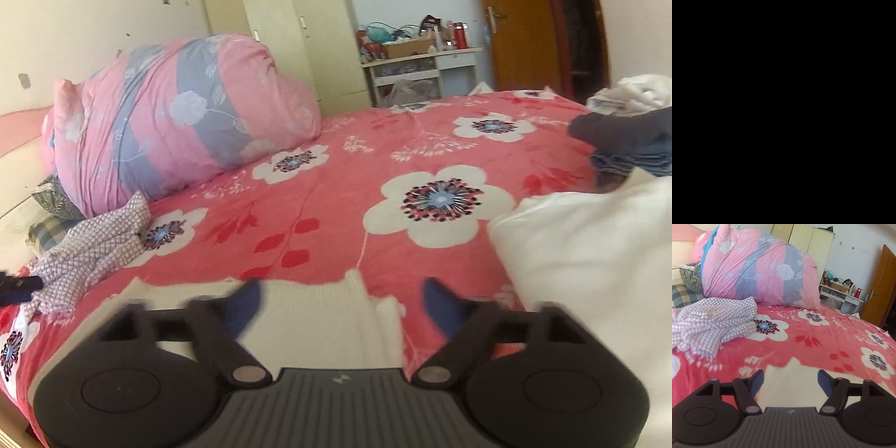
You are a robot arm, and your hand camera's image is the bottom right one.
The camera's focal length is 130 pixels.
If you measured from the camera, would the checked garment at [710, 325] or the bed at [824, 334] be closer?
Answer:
The checked garment
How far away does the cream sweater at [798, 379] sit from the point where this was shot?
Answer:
~13 in
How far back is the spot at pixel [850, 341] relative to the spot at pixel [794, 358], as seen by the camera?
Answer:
~9 in
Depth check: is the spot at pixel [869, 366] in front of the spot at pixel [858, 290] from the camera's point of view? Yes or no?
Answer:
Yes
